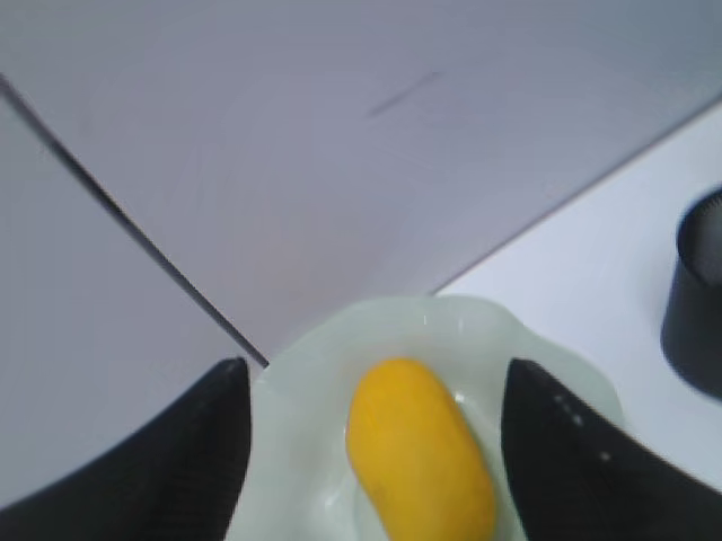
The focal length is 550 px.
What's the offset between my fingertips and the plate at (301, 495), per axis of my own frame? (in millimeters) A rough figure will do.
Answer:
38 mm left, 171 mm down and 150 mm forward from the fingertips.
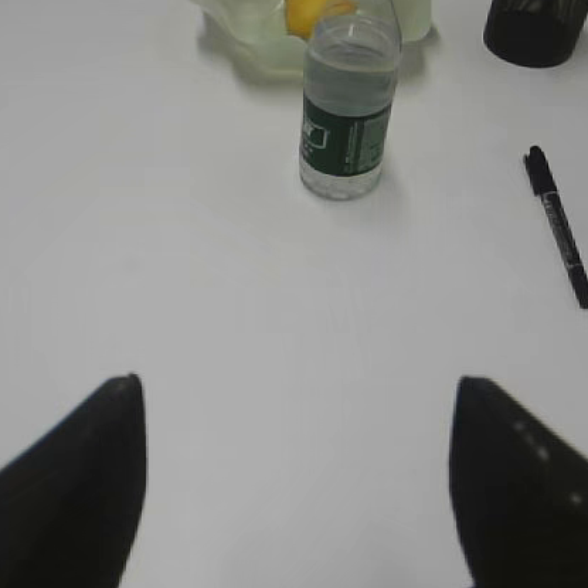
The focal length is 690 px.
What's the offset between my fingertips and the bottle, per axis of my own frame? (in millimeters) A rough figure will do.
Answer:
38 mm right, 37 mm up and 318 mm forward from the fingertips.
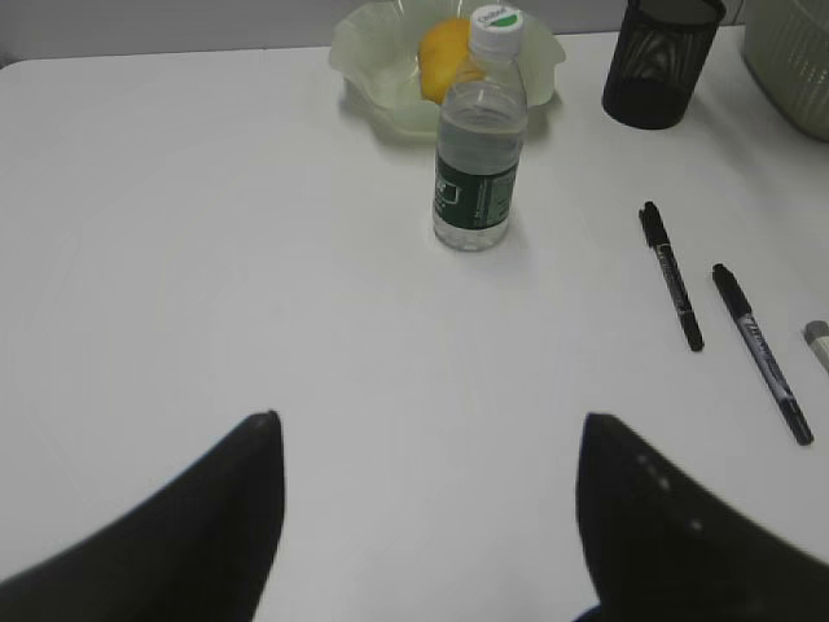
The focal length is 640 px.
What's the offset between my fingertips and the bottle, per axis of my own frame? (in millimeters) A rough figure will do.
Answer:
38 mm right, 25 mm up and 317 mm forward from the fingertips.
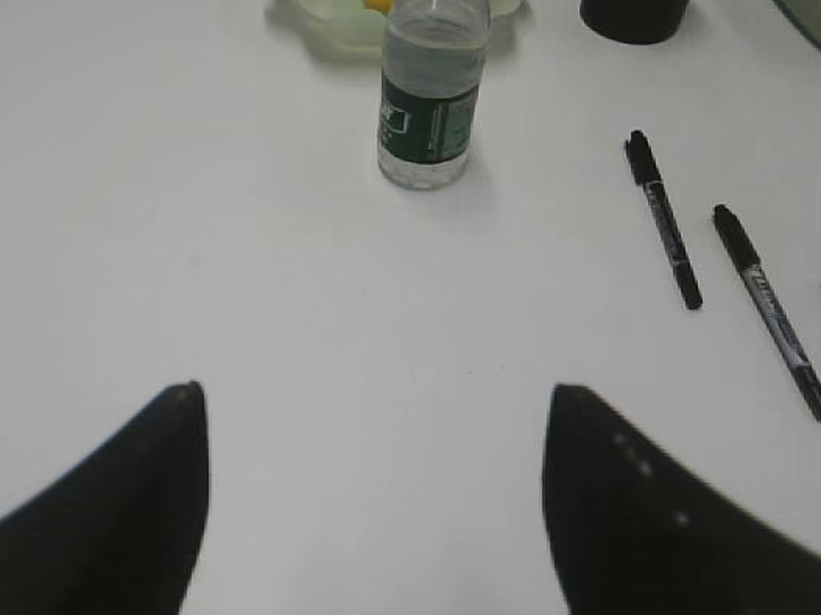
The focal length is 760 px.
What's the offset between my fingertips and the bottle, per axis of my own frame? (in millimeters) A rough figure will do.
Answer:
38 mm right, 32 mm up and 317 mm forward from the fingertips.
